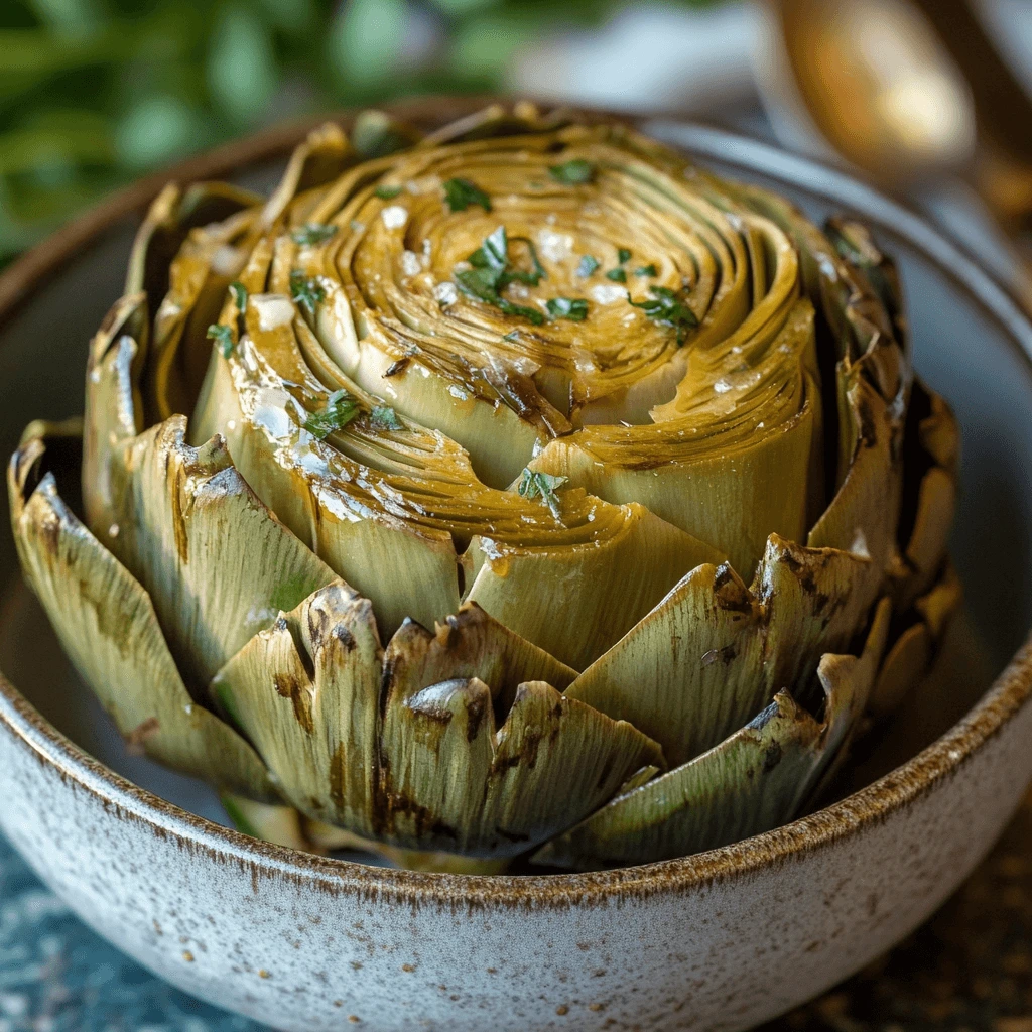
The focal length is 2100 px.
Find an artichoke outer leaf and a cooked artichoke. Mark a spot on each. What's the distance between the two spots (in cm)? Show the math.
Artichoke outer leaf: at (119, 639), depth ≈ 24.4 cm
Cooked artichoke: at (501, 495), depth ≈ 23.4 cm
Difference in the image plane ≈ 4.8 cm
Depth difference = 24.4 - 23.4 = 1.0 cm
Total distance = sqrt(difference in the image plane^2 + depth difference^2) = sqrt(4.8^2 + 1.0^2) = 4.9 cm
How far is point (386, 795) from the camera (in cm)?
23.4
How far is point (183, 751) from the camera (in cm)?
24.9
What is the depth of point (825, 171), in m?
0.315
